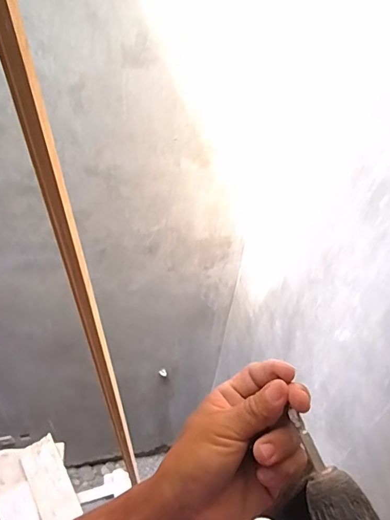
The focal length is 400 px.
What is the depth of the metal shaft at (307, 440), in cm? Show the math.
Opposite edges: (290, 408), (321, 472)
True size ≈ 4.5 cm
Size in pixels = √((321 - 290)² + (472 - 408)²) = 71 px
Distance = focal length × true size / size in pixels = 400 × 4.5 / 71 = 25.4 cm
